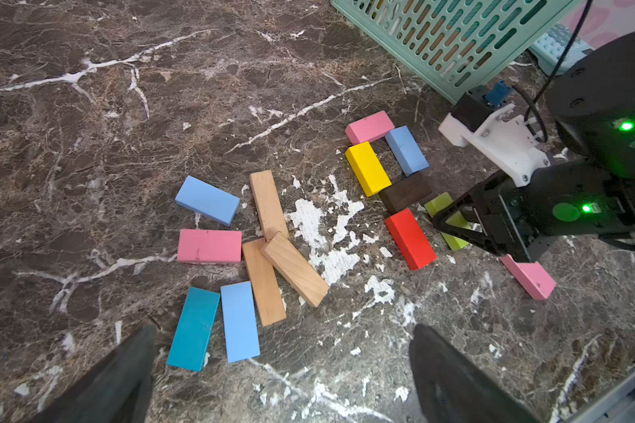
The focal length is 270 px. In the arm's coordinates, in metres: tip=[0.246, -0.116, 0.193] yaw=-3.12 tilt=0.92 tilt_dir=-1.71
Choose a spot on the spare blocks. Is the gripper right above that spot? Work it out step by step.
Spare blocks: pixel (295, 269)
Going straight down, the gripper lands at: (245, 326)
Gap right in the picture ≈ 0.045 m
Gap up in the picture ≈ 0.047 m
Picture right, in the arm's axes = (cos(yaw), sin(yaw)) = (cos(-3.12), sin(-3.12)) = (-1.000, -0.022)
Picture up, in the arm's axes = (-sin(yaw), cos(yaw)) = (0.022, -1.000)
Move = gap right * picture right + gap up * picture up = 0.045 * (-1.000, -0.022) + 0.047 * (0.022, -1.000) = (-0.044, -0.048) m
New position = tip + move = (0.246, -0.116) + (-0.044, -0.048) = (0.202, -0.164) m
Length of the move = sqrt((-0.044)^2 + (-0.048)^2) = 0.065 m
Lined up (within 0.02 m)? 0.065 >= 0.02, so no
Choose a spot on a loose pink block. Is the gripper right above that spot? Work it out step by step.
Loose pink block: pixel (529, 277)
Going straight down, the gripper lands at: (245, 326)
Gap right in the picture ≈ 0.325 m
Gap up in the picture ≈ 0.047 m
Picture right, in the arm's axes = (cos(yaw), sin(yaw)) = (cos(-3.12), sin(-3.12)) = (-1.000, -0.022)
Picture up, in the arm's axes = (-sin(yaw), cos(yaw)) = (0.022, -1.000)
Move = gap right * picture right + gap up * picture up = 0.325 * (-1.000, -0.022) + 0.047 * (0.022, -1.000) = (-0.324, -0.054) m
New position = tip + move = (0.246, -0.116) + (-0.324, -0.054) = (-0.078, -0.170) m
Length of the move = sqrt((-0.324)^2 + (-0.054)^2) = 0.328 m
Lined up (within 0.02 m)? 0.328 >= 0.02, so no
